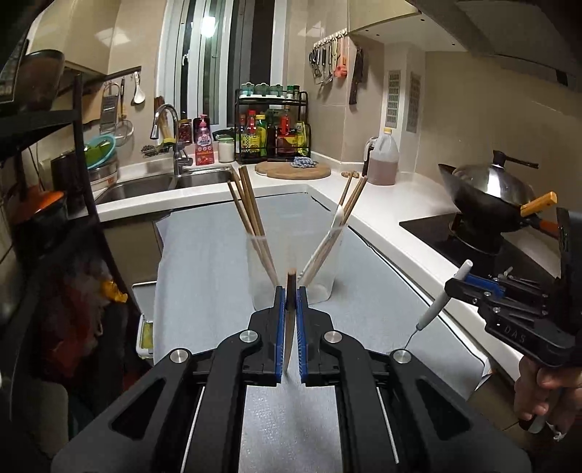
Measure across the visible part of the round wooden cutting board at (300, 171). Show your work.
True span ≈ 33.4 cm
Opposite edges: (255, 170), (330, 172)
Span in pixels = √((330 - 255)² + (172 - 170)²) = 75 px
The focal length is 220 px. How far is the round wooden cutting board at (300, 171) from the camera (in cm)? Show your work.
Distance from the camera = focal length · true span / span in pixels = 220 · 33.4 / 75 = 98.0 cm
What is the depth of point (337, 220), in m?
0.318
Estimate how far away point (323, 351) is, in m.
0.073
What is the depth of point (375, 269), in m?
0.470
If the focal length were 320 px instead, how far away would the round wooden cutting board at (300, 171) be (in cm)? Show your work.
Distance from the camera = focal length · true span / span in pixels = 320 · 33.4 / 75 = 142.5 cm
